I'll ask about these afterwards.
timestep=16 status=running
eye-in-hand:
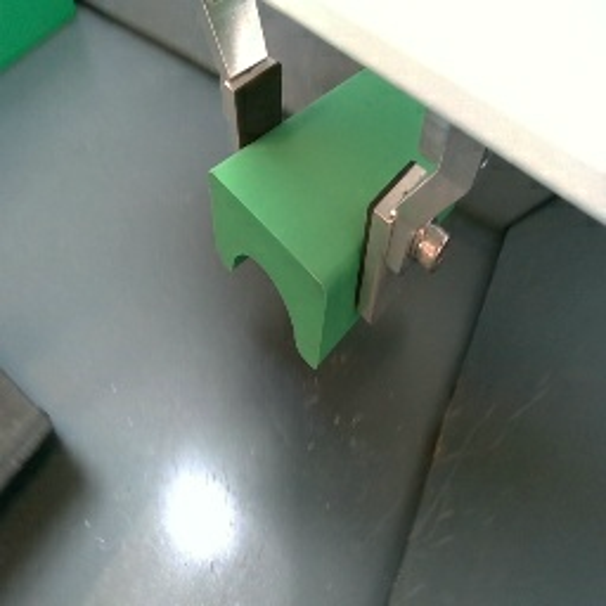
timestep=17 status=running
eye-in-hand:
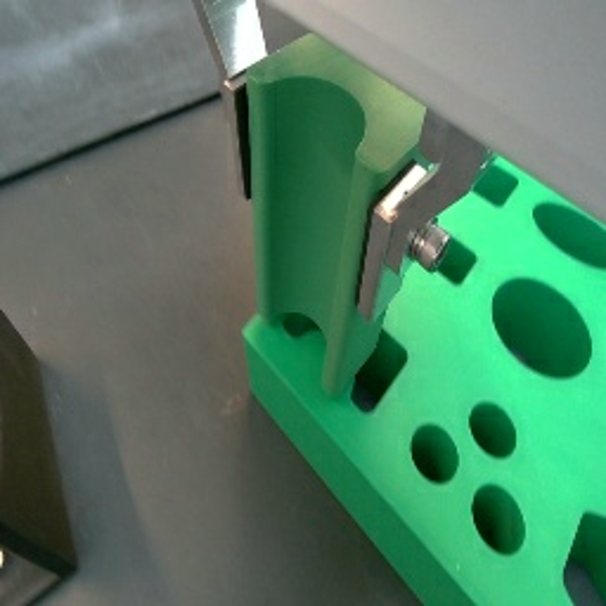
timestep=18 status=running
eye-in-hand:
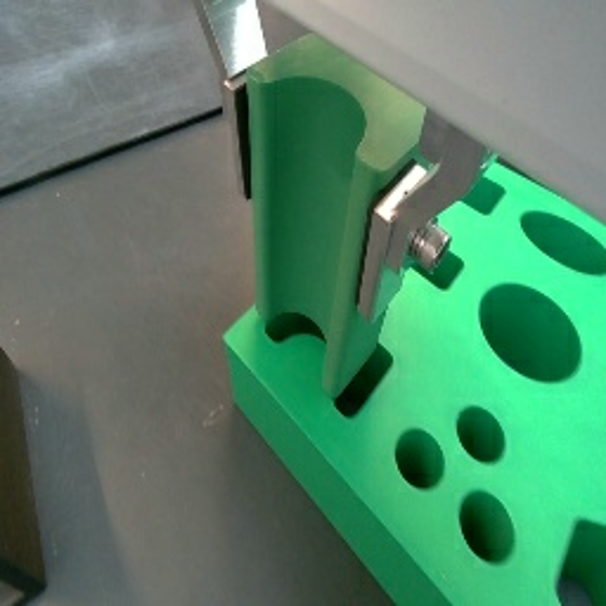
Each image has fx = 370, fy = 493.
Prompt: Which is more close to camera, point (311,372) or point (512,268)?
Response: point (311,372)

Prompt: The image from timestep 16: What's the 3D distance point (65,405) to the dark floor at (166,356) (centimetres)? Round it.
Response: 5 cm

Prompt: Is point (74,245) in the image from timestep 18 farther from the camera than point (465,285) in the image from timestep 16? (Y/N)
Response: Y

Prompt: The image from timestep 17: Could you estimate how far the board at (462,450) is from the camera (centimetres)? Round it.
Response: 17 cm

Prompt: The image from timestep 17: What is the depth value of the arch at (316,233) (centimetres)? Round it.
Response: 17 cm

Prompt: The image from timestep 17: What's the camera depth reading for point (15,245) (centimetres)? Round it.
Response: 30 cm

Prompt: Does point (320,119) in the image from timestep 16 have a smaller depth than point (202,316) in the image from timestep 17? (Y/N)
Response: Y

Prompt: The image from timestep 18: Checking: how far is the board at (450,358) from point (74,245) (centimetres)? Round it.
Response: 30 cm

